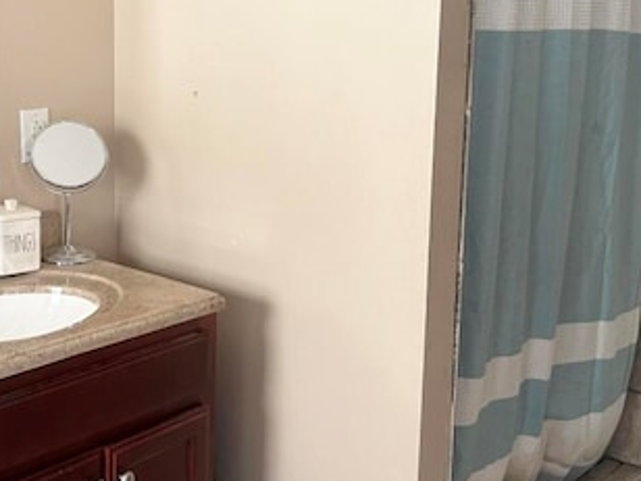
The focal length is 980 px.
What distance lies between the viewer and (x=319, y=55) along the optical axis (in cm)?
201

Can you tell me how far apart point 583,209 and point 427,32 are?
96cm

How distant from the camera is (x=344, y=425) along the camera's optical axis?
2.13m

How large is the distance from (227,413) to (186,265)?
359 millimetres

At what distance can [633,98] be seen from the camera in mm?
2718

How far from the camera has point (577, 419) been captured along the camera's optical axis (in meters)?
2.79

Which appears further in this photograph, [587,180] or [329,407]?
[587,180]

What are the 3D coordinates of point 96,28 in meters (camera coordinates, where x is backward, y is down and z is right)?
(-2.32, -0.51, -0.54)

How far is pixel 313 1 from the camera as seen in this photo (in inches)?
78.6

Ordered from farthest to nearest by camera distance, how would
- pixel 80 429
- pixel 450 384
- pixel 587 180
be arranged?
pixel 587 180, pixel 450 384, pixel 80 429

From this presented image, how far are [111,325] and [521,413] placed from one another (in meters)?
1.22

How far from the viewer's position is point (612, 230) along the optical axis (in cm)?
270

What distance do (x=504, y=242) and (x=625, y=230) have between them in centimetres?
61

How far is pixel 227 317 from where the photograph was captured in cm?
228

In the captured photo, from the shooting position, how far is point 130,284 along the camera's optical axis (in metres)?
2.06

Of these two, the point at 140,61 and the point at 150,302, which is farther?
the point at 140,61

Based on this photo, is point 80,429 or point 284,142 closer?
point 80,429

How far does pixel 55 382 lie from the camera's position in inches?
66.9

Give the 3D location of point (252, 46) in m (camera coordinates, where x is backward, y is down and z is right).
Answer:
(-2.12, -0.42, -0.15)

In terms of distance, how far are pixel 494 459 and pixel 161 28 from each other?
1309 mm

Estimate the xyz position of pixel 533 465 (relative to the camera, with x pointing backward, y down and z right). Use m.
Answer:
(-2.66, 0.57, 0.54)

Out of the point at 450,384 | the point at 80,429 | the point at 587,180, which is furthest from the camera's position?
the point at 587,180

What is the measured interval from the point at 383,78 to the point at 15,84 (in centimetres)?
84
